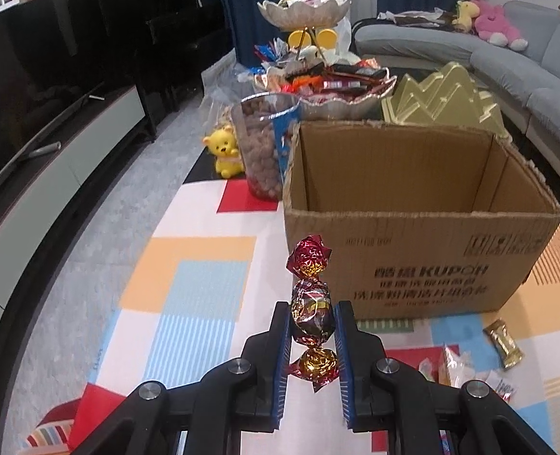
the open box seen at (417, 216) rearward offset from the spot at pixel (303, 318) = 7 cm
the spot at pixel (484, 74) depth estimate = 123 cm
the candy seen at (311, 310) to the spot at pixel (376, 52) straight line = 192 cm
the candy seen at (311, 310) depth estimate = 11 cm
